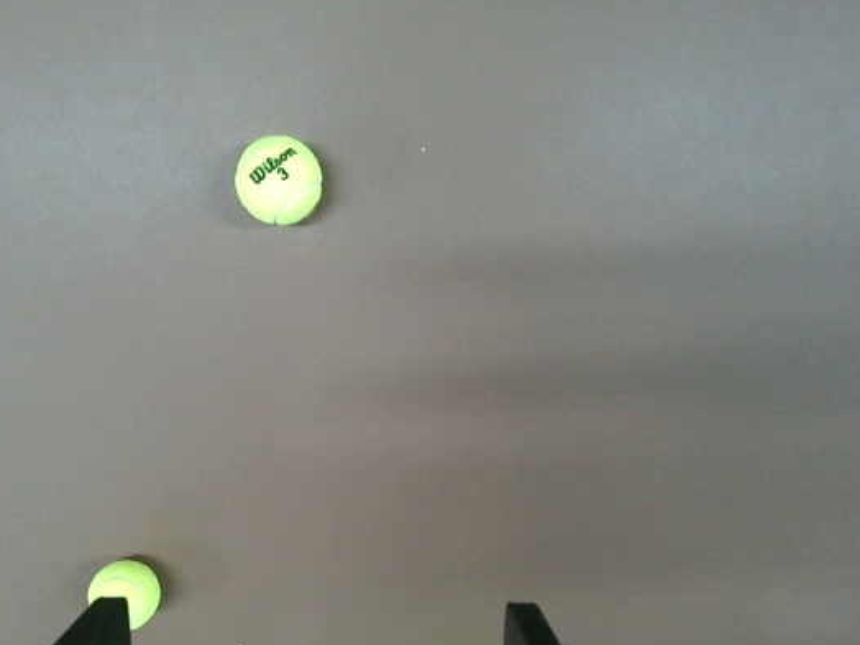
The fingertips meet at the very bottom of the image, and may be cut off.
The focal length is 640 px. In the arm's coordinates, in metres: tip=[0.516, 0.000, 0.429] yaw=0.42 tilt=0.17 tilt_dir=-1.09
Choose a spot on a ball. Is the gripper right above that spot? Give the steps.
Ball: pixel (278, 169)
Going straight down, the gripper lands at: (340, 343)
Offset right in the image ≈ -0.043 m
Offset up in the image ≈ 0.145 m
Image right, in the arm's axes = (cos(yaw), sin(yaw)) = (cos(0.42), sin(0.42)) = (0.913, 0.408)
Image up, in the arm's axes = (-sin(yaw), cos(yaw)) = (-0.408, 0.913)
Move = offset right · image right + offset up · image up = -0.043 · (0.913, 0.408) + 0.145 · (-0.408, 0.913) = (-0.098, 0.115) m
New position = tip + move = (0.516, 0.000) + (-0.098, 0.115) = (0.418, 0.115) m
Distance to move = √((-0.098)² + 0.115²) = 0.151 m
Lined up (within 0.02 m)? 0.151 ≥ 0.02, so no
